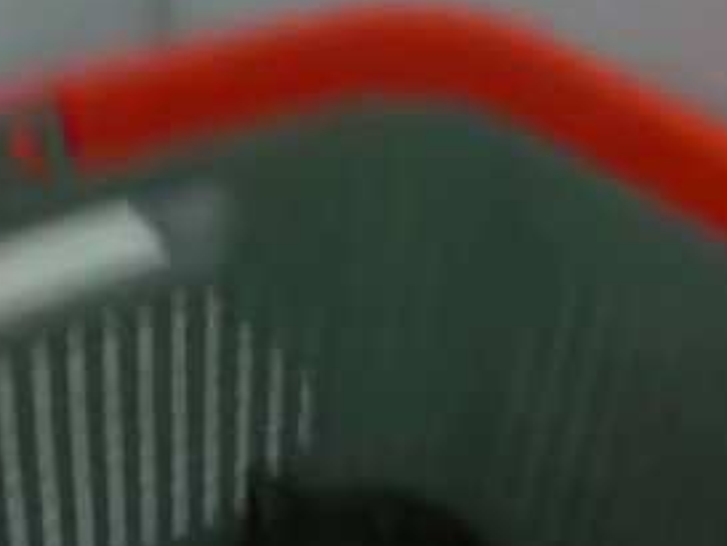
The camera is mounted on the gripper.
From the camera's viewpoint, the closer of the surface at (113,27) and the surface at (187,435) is the surface at (187,435).
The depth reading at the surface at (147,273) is 408 mm.
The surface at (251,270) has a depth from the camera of 419 mm.
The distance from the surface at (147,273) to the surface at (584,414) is 121 mm.
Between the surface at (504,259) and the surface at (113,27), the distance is 352 mm.
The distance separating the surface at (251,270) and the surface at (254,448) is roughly 68 mm.
